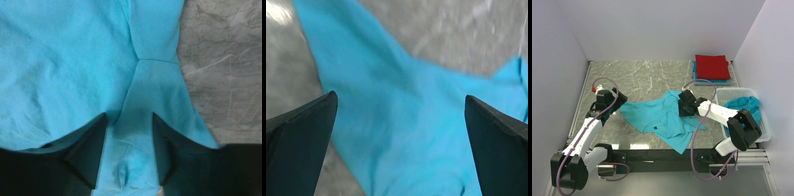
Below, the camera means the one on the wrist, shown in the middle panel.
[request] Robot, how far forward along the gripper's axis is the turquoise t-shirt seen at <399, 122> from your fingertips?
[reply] 52 millimetres
